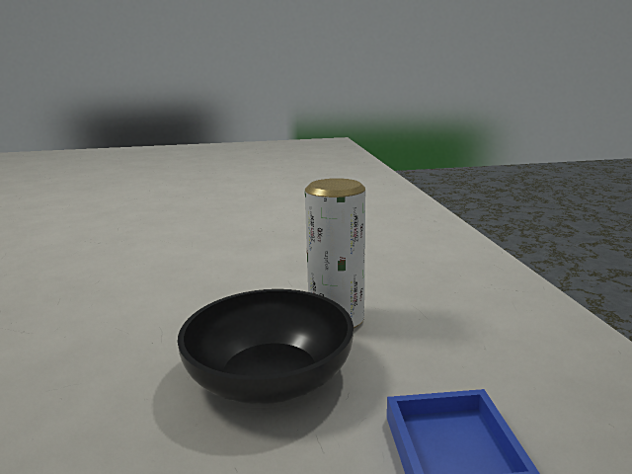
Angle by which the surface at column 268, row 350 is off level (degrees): 0
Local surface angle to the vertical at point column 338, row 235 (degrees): 0
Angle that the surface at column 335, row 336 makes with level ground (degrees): 55
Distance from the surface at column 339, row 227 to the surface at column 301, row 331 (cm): 9.9
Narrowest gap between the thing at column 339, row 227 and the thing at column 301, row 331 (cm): 0.5
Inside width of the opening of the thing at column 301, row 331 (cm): 12.6
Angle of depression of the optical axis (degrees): 20
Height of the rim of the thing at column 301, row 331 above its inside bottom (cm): 3.8
